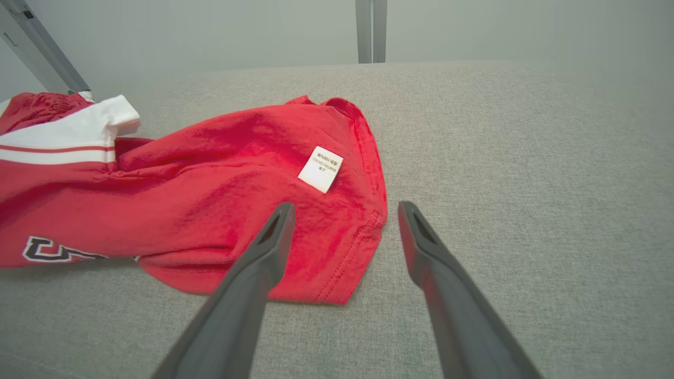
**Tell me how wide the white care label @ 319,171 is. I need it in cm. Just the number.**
2.5

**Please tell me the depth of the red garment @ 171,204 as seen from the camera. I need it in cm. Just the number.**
19.7

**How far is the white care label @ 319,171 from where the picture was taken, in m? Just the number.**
0.208

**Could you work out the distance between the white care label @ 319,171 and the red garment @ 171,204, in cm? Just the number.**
11.6

